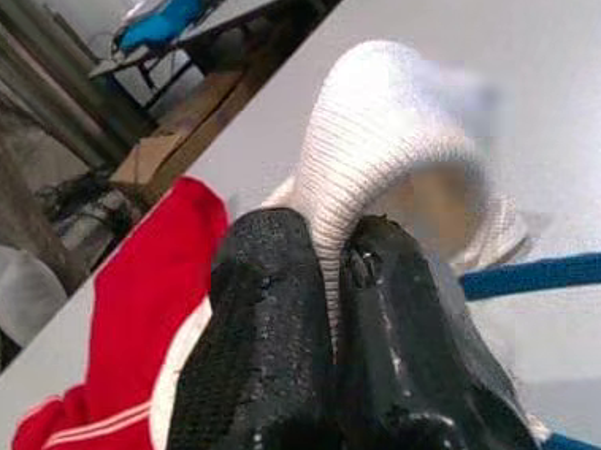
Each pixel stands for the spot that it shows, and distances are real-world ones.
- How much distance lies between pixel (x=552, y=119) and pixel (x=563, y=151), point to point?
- About 3.4 cm.
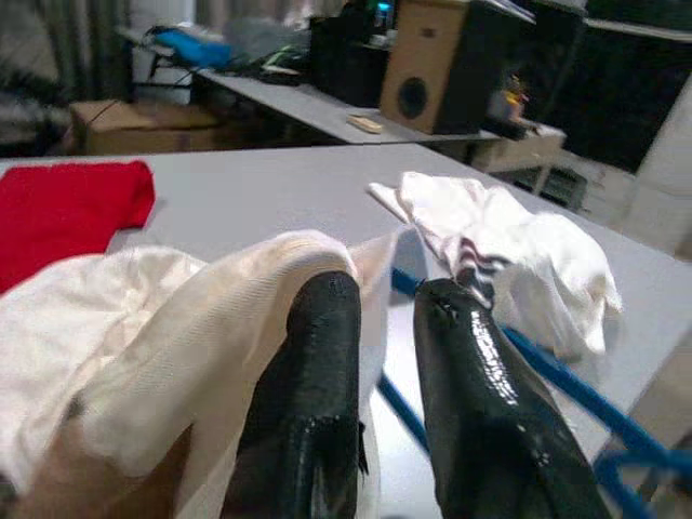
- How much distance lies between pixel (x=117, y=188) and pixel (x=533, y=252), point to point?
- About 54.0 cm.
